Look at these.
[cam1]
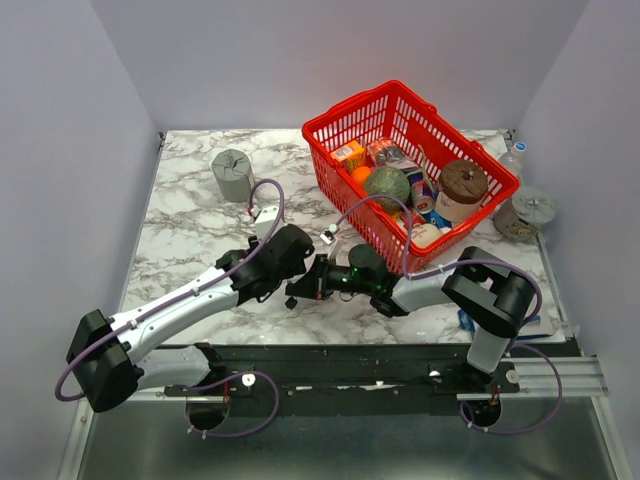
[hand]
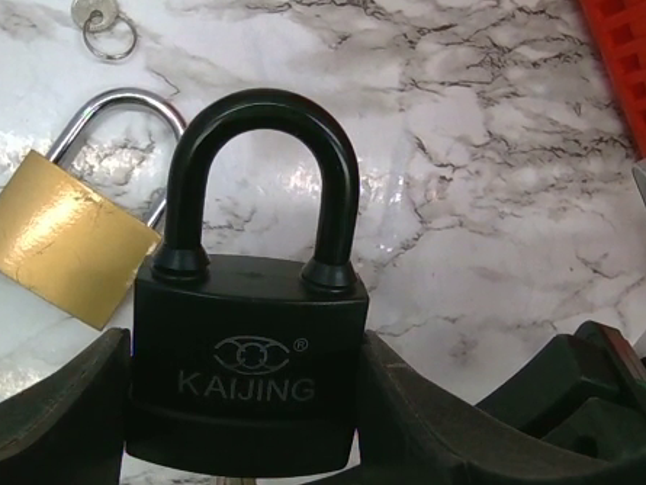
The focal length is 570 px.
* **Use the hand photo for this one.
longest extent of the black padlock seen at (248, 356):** 8.7 centimetres
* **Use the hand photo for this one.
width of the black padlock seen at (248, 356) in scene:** 5.1 centimetres
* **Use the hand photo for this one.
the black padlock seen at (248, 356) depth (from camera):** 12.5 centimetres
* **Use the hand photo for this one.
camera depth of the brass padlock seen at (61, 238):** 23.7 centimetres
